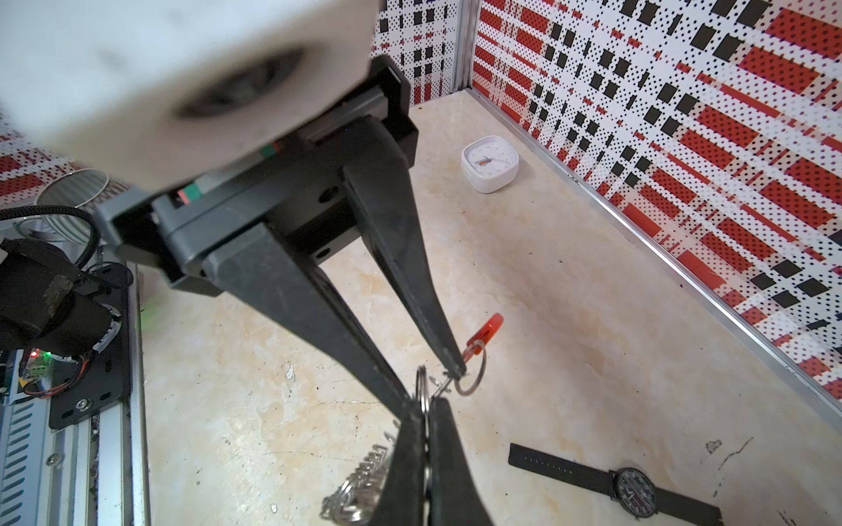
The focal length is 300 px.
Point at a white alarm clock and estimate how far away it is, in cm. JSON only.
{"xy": [489, 158], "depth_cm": 54.1}
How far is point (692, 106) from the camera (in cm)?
41.3
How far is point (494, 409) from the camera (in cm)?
35.3
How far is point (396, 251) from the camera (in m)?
0.10
